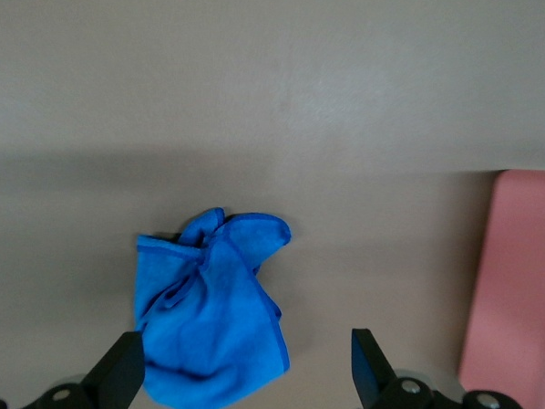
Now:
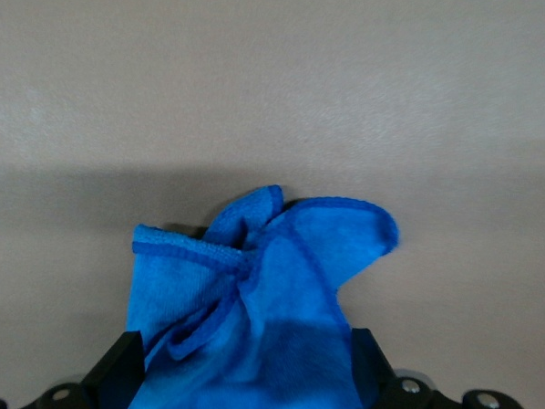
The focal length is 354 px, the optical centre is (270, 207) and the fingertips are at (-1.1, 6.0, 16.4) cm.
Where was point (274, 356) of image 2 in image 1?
[222, 305]
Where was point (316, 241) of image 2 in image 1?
[244, 239]
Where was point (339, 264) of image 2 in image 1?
[258, 251]
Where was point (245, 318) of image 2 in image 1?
[203, 284]
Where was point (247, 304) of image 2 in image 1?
[204, 277]
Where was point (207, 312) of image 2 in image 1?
[183, 282]
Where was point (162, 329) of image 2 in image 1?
[159, 292]
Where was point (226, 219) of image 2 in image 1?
[191, 229]
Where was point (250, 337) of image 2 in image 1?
[207, 294]
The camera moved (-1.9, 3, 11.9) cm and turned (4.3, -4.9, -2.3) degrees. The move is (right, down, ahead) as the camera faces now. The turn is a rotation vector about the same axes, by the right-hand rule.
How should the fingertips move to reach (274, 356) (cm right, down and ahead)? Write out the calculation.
Match in image 1: (222, 305)
Lens distortion: small
Without the rotation = (222, 305) rotated by (-4.3, 4.9, 2.3) degrees = (247, 332)
Shift in x = 247 - 274 = -27 px
Pixels from centre = 247 - 270 = -23 px
Depth = (focal length × move right - pixels from centre × move ahead) / shift = (354 × (-1.9) - (-23) × 11.9) / (-27) = (-672.6 - (-273.7)) / (-27) = -398.9 / (-27) = 14.8 cm
Right of the camera = (x - centre x) × depth / focal length = (274 - 270) × 14.8 / 354 = 0.2 cm
Down from the camera = (y - centre y) × depth / focal length = (356 - 207) × 14.8 / 354 = 6.2 cm
Offset = (right, down, depth) - fingertips = (0.2, 6.2, 14.8) - (-1.1, 6.0, 16.4) = (1.3, 0.2, -1.6) cm
If I closed now, would that point be between the fingertips? yes
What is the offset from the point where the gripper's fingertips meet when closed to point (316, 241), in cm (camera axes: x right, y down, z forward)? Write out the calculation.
Match in image 1: (244, 239)
Lens distortion: small
Without the rotation = (244, 239) rotated by (-4.3, 4.9, 2.3) degrees = (272, 265)
Shift in x = 272 - 316 = -44 px
Pixels from centre = 272 - 270 = 2 px
Depth = (focal length × move right - pixels from centre × move ahead) / shift = (354 × (-1.9) - 2 × 11.9) / (-44) = (-672.6 - 23.8) / (-44) = -696.4 / (-44) = 15.8 cm
Right of the camera = (x - centre x) × depth / focal length = (316 - 270) × 15.8 / 354 = 2.1 cm
Down from the camera = (y - centre y) × depth / focal length = (241 - 207) × 15.8 / 354 = 1.5 cm
Offset = (right, down, depth) - fingertips = (2.1, 1.5, 15.8) - (-1.1, 6.0, 16.4) = (3.2, -4.5, -0.6) cm
If I closed now, would that point be between the fingertips? no
